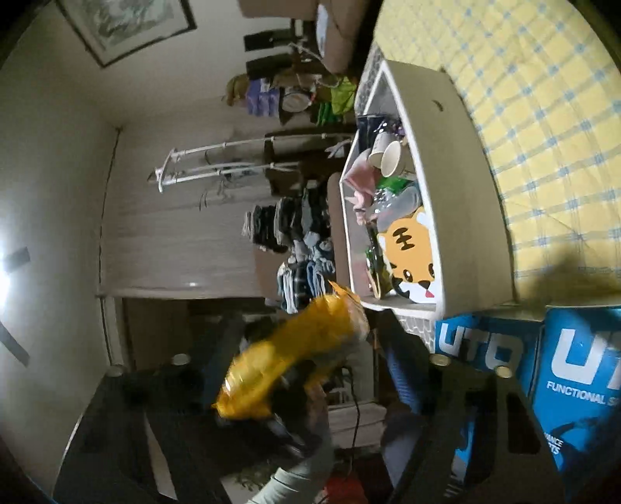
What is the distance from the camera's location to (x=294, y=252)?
5.159 feet

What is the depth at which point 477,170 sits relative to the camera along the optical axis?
208 mm

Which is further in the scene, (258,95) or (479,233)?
(258,95)

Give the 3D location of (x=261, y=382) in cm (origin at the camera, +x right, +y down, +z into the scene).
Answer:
(-2.2, 6.3, 10.1)

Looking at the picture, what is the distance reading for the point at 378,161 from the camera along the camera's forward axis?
13.90 inches

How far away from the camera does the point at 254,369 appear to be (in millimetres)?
104

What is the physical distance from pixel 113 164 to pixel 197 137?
106.6cm

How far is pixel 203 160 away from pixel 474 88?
1.868m

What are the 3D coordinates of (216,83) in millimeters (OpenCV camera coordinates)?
(-852, -1547, 1713)

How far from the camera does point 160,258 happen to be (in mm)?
1826

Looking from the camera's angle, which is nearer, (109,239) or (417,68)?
(417,68)

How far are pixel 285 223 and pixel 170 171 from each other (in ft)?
3.205

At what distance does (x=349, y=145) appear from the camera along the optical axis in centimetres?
146.0

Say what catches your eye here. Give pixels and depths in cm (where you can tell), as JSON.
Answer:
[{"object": "yellow checked tablecloth", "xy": [543, 135]}, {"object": "white storage box", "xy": [458, 216], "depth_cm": 20.1}, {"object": "blue UTO box", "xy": [574, 368]}]

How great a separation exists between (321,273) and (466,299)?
1.034 meters

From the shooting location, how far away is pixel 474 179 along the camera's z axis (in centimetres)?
20.7

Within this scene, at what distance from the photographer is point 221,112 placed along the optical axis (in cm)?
190.4

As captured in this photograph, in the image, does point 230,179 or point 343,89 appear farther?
point 230,179
